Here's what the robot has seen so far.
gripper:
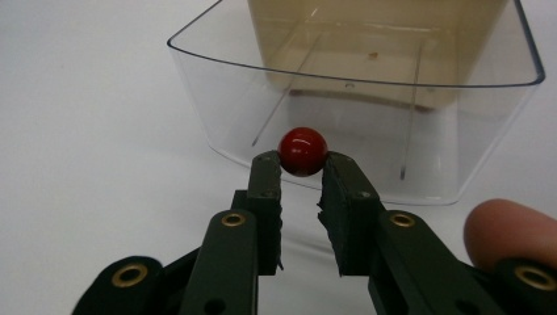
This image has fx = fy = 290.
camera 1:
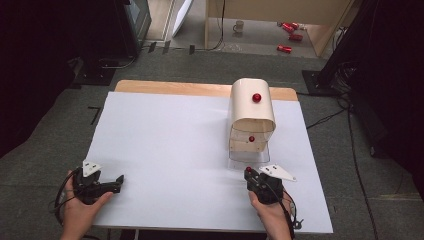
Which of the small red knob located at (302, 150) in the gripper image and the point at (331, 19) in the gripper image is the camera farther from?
The point at (331, 19) in the gripper image

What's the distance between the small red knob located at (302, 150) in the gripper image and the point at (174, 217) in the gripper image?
0.121 meters

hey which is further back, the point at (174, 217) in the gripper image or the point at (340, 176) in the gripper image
The point at (174, 217) in the gripper image

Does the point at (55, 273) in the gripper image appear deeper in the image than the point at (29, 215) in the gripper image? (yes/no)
No

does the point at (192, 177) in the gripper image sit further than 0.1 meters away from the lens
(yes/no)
Yes

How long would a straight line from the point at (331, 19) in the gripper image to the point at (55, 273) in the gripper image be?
0.305 meters

